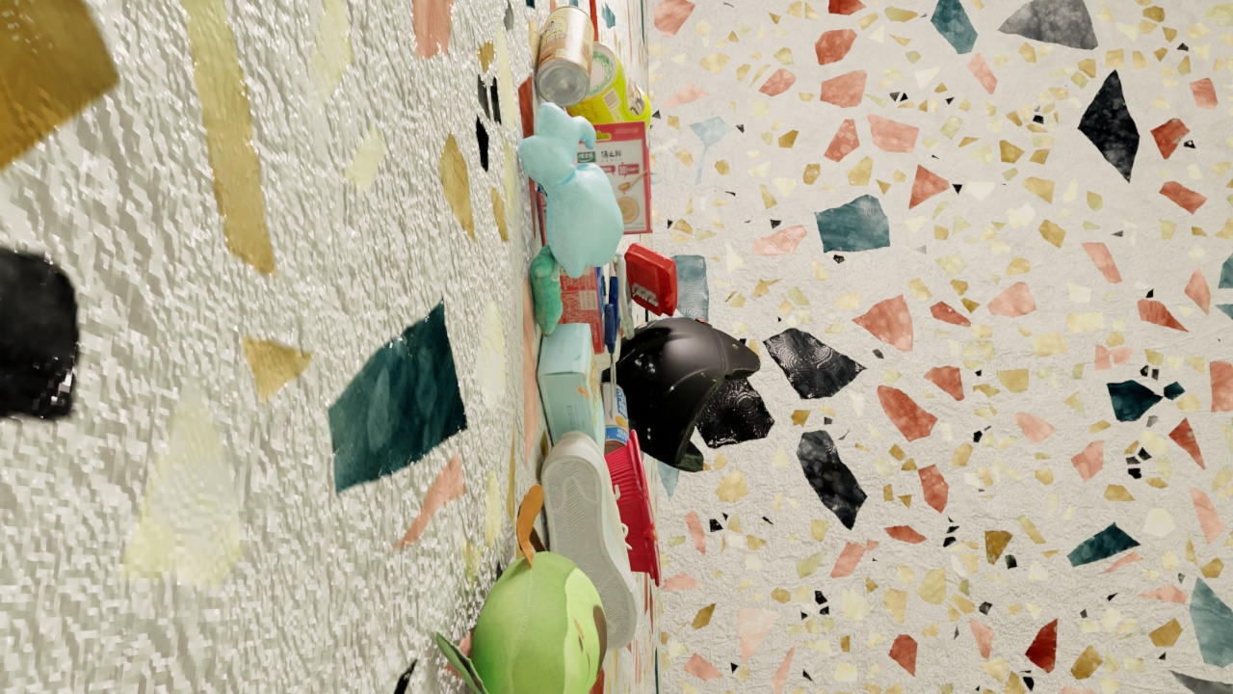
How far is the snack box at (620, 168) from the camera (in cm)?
103.1
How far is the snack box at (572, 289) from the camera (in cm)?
98.3
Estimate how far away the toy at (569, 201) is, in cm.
86.9
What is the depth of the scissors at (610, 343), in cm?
103.5
